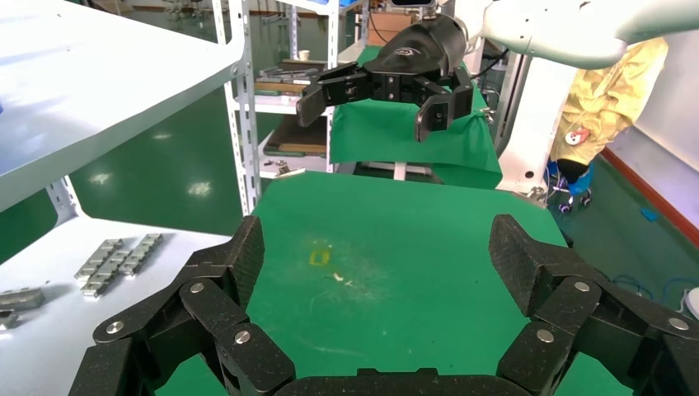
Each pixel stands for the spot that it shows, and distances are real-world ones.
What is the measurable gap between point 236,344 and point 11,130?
395 mm

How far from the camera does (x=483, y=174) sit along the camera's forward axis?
1390 mm

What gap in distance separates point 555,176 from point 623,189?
961 mm

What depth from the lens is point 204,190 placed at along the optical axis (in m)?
2.159

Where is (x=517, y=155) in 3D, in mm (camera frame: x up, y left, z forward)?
(249, -886, 1898)

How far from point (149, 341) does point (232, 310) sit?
22 mm

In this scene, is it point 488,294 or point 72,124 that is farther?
point 488,294

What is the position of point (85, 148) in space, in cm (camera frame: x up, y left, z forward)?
(4.8, 23.4, 31.3)

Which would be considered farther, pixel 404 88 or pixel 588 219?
pixel 588 219

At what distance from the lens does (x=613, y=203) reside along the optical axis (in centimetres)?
245.4

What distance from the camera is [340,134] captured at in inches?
55.90

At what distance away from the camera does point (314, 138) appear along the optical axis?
1854mm

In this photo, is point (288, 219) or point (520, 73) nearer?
point (288, 219)

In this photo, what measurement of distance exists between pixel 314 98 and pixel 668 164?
304.5 centimetres

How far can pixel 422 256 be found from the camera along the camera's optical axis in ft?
1.989

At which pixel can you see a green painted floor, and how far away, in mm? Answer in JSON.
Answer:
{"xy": [165, 182], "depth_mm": 2199}

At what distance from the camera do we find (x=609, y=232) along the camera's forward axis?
2.180m

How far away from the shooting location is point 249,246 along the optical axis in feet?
0.448
